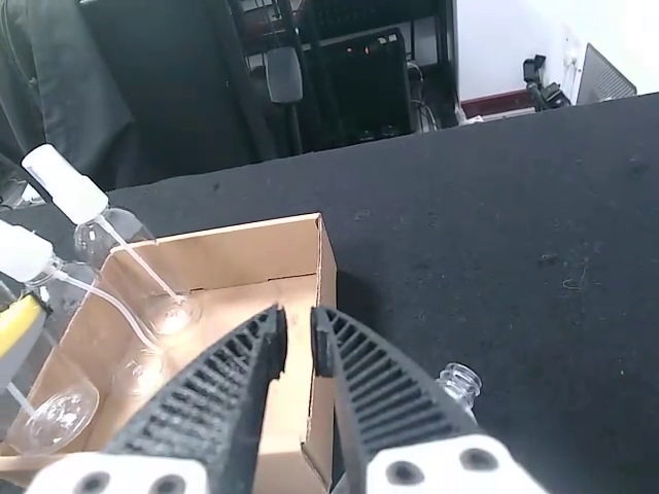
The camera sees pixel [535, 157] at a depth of 13.4 inches.
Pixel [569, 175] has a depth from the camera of 12.6 inches.
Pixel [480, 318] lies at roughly 10.3 inches from the camera.
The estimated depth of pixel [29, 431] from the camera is 8.1 inches.
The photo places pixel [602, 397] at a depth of 8.5 inches.
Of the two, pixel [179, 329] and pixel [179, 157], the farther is pixel [179, 157].
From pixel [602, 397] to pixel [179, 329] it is 9.6 inches.
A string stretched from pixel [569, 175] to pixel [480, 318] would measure 5.2 inches.
